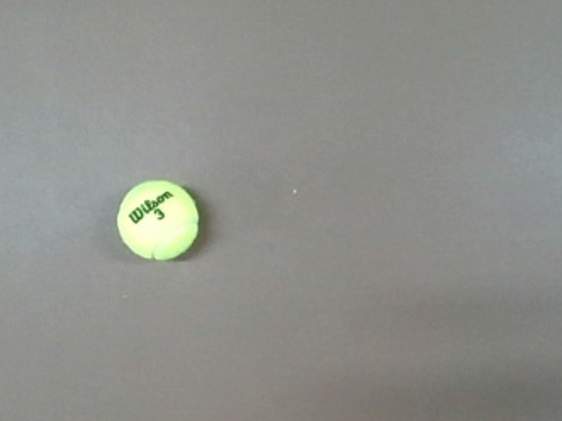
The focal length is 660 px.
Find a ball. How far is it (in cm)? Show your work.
Pixel: (157, 218)
Edges: (118, 219), (197, 219)
Size in pixels = 197 - 118 = 79 px
Real size ≈ 6.7 cm
Distance from the camera = focal length · real size / size in pixels = 660 · 6.7 / 79 = 56.0 cm
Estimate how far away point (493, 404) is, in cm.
61.3
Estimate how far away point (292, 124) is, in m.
0.59
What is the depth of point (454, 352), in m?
0.61
